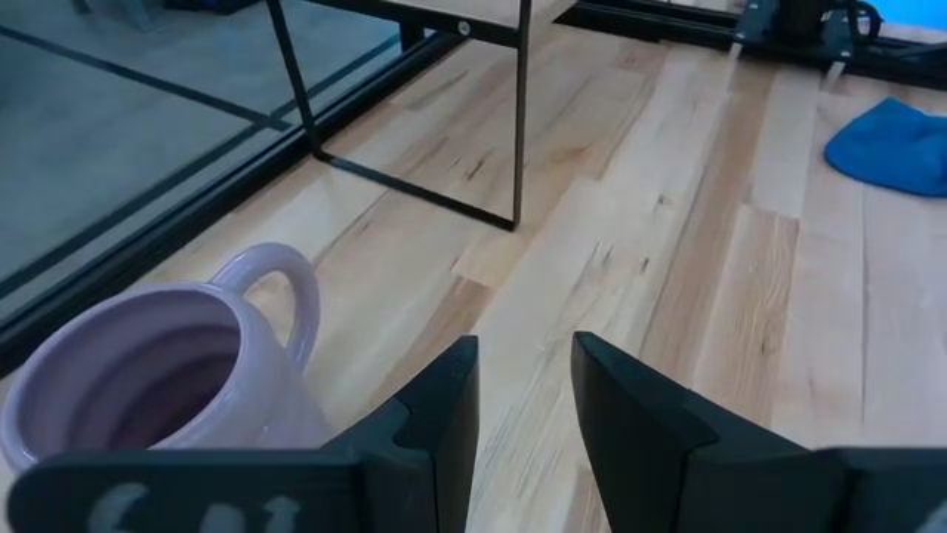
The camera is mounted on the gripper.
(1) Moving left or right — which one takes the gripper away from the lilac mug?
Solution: right
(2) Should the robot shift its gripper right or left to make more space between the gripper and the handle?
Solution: right
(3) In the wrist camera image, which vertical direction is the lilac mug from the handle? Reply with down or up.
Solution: down
